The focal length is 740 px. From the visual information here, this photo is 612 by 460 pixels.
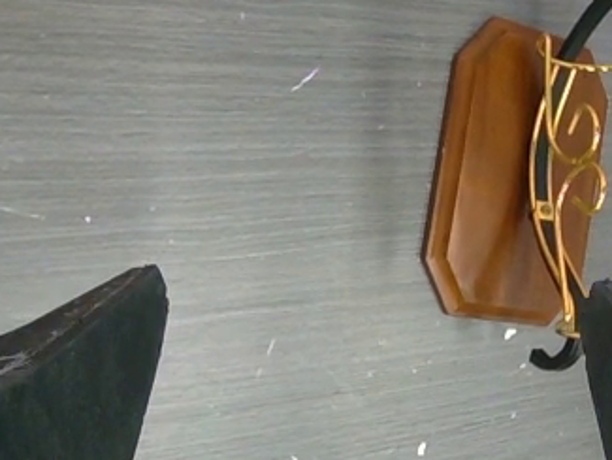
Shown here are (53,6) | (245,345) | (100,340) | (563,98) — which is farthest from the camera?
(563,98)

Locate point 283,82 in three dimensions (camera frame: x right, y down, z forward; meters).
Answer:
(-0.014, -0.095, 0.475)

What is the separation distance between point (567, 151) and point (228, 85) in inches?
10.04

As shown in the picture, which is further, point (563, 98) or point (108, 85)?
point (563, 98)

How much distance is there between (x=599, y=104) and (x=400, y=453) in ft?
0.987

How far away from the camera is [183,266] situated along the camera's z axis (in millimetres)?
462

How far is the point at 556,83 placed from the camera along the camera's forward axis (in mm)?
499

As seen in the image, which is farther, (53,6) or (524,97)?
(524,97)

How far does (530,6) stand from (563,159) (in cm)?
13.0

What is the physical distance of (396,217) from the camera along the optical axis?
0.507 metres

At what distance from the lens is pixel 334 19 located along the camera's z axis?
484mm

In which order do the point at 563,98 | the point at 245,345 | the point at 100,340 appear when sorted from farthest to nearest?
1. the point at 563,98
2. the point at 245,345
3. the point at 100,340

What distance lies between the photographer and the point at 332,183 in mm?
490

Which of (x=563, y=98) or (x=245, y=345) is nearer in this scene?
(x=245, y=345)

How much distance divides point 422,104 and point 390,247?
0.336 feet

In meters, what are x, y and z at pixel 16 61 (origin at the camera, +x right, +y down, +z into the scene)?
(-0.161, -0.095, 0.425)

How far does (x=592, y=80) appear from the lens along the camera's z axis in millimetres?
540

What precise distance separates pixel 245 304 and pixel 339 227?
0.262 ft

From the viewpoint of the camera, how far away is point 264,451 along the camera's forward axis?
48.6 cm

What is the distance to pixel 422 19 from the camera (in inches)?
19.88

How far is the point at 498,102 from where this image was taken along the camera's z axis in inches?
20.05

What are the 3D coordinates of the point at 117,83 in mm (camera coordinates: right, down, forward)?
(-110, -86, 443)

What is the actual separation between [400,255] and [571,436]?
8.38 inches
